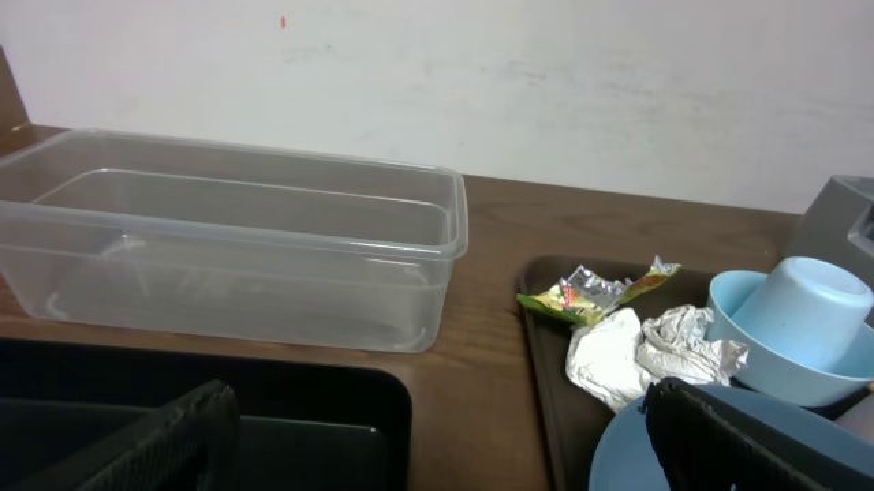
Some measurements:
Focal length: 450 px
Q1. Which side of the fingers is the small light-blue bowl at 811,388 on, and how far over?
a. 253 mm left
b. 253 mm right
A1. b. 253 mm right

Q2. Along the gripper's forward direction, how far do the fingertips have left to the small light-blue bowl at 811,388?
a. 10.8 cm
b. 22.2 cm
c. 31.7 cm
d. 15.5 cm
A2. d. 15.5 cm

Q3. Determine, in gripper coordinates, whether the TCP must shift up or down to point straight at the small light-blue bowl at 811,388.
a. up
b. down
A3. b. down

